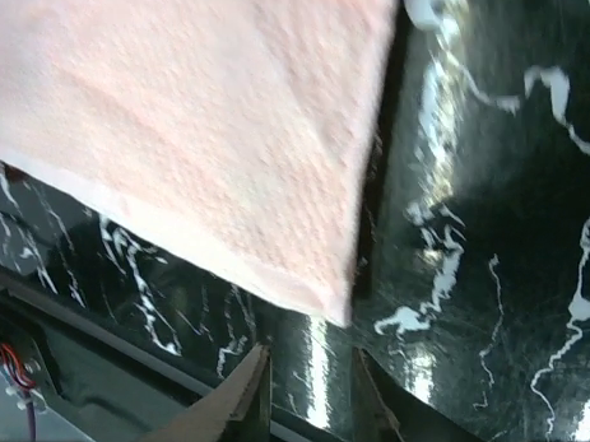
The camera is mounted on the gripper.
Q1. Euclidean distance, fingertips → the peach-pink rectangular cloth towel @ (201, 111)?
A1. 4.0 inches

